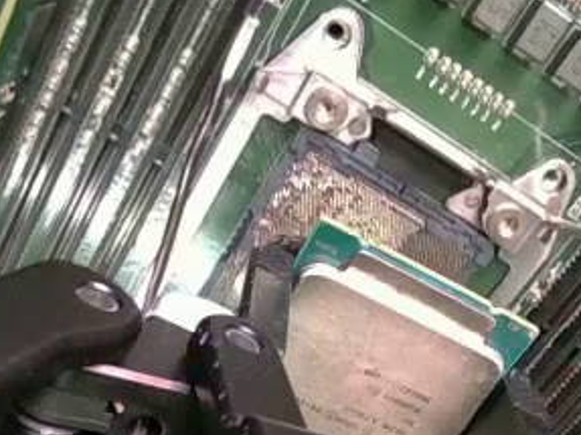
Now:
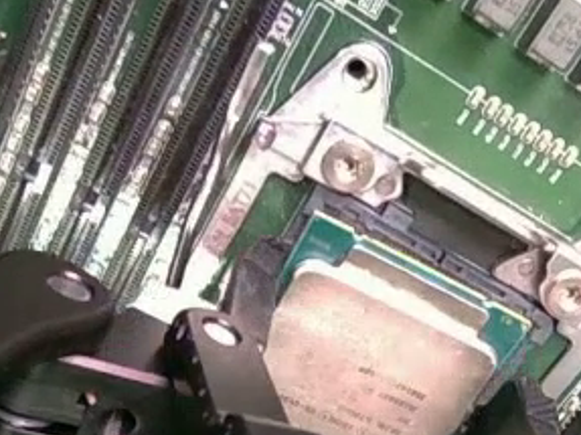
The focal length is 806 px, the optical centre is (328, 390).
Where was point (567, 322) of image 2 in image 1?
[506, 248]
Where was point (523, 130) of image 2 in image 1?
[469, 85]
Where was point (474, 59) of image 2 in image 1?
[430, 25]
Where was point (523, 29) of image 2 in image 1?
[469, 1]
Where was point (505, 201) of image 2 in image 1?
[454, 143]
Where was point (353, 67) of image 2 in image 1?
[332, 29]
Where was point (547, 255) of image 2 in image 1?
[488, 189]
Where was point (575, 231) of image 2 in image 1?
[513, 172]
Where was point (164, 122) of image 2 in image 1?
[178, 69]
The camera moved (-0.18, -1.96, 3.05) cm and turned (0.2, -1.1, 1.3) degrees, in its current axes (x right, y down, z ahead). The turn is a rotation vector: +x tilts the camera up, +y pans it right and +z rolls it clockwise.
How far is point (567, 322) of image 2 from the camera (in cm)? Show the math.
In image 1: (506, 248)
Lens distortion: small
Without the rotation = (506, 248) rotated by (-0.2, 1.1, -1.3) degrees = (519, 246)
Disparity in y = 246 - 322 = -76 px
Pixels from centre = 246 - 390 = -144 px
Depth = (focal length * move down - pixels from centre * move ahead) / disparity = (806 * (-1.96) - (-144) * 3.05) / (-76) = (-1579.76 - (-439.2)) / (-76) = -1140.56 / (-76) = 15.0 cm
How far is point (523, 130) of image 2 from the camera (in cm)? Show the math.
In image 1: (469, 85)
Lens distortion: small
Without the rotation = (469, 85) rotated by (-0.2, 1.1, -1.3) degrees = (478, 84)
Disparity in y = 84 - 130 = -46 px
Pixels from centre = 84 - 390 = -306 px
Depth = (focal length * move down - pixels from centre * move ahead) / disparity = (806 * (-1.96) - (-306) * 3.05) / (-46) = (-1579.76 - (-933.3)) / (-46) = -646.46 / (-46) = 14.1 cm
